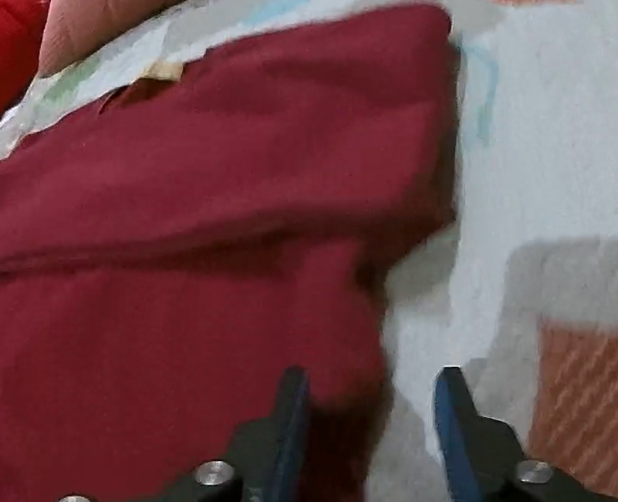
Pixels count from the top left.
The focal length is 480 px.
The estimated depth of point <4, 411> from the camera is 17.7 cm.
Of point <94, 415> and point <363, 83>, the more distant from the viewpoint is point <363, 83>.
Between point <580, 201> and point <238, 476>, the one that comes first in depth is point <238, 476>.
